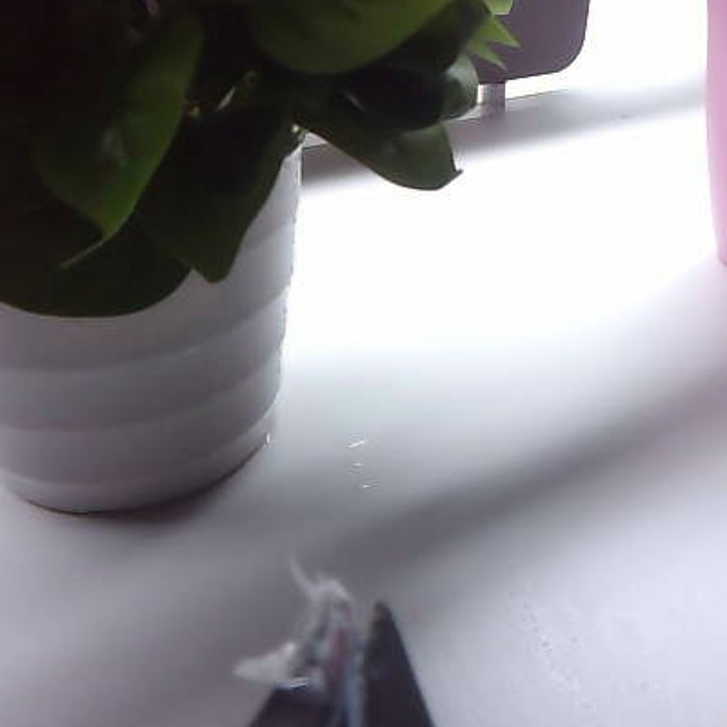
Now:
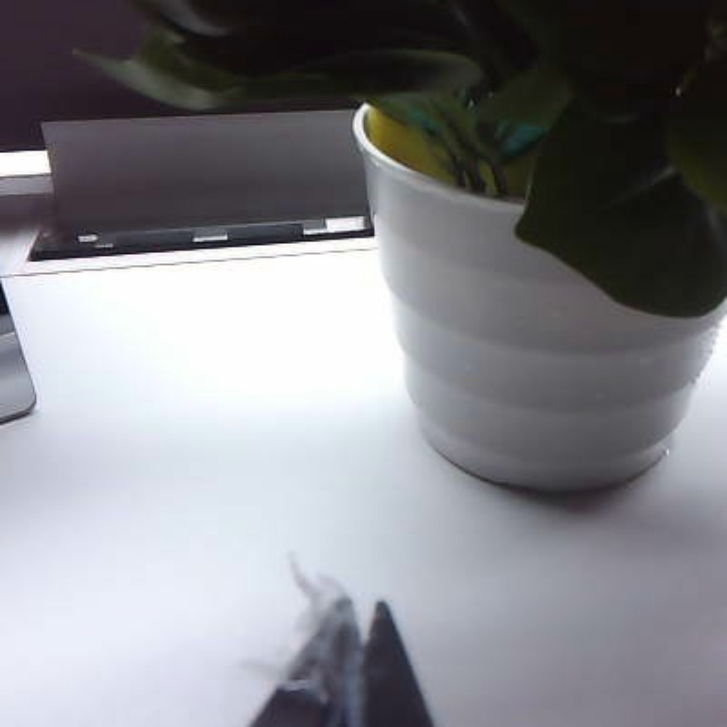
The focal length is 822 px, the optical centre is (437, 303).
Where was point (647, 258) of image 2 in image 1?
[70, 264]
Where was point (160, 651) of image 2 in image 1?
out of view
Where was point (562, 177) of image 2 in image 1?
out of view
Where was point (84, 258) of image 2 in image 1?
out of view
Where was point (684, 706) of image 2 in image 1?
[268, 681]
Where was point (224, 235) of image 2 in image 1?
out of view
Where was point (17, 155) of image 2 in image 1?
out of view
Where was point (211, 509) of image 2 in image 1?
out of view
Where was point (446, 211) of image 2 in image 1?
out of view
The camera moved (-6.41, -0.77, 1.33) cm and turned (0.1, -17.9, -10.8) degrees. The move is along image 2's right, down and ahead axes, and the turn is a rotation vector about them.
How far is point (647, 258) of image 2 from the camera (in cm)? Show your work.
In image 1: (70, 264)
Lens distortion: small
Corrected for the turn = (70, 264) rotated by (-0.1, 17.9, 10.8) degrees = (359, 229)
Shift in x = 359 - 647 = -288 px
Pixels from centre = 359 - 437 = -78 px
Depth = (focal length × move right - pixels from centre × move ahead) / shift = (822 × (-6.41) - (-78) × 1.33) / (-288) = (-5269.02 - (-103.74)) / (-288) = -5165.28 / (-288) = 17.9 cm
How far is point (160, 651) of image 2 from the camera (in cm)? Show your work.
In image 1: out of view, so can't triangulate
Estimated depth ≈ 25.3 cm
